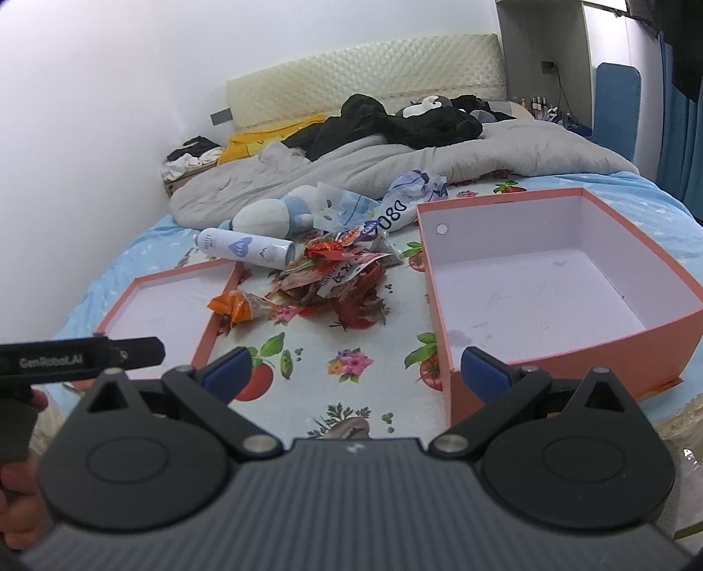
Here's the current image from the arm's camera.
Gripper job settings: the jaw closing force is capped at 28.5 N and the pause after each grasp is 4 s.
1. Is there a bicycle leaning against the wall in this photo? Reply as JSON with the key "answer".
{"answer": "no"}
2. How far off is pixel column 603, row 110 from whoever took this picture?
Around 4.1 feet
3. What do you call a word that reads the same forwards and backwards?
A palindrome
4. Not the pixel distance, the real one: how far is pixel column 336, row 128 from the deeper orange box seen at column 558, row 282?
Around 3.1 feet
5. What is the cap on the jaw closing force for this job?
The jaw closing force is capped at 28.5 N.
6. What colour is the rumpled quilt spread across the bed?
Light grey
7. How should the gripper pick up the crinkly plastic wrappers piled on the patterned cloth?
Pinch one loose edge gently and lift slowly so the other wrappers aren't dragged along.
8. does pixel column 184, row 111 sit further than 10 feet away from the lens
No
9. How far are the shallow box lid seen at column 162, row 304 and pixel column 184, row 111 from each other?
Around 6.6 feet
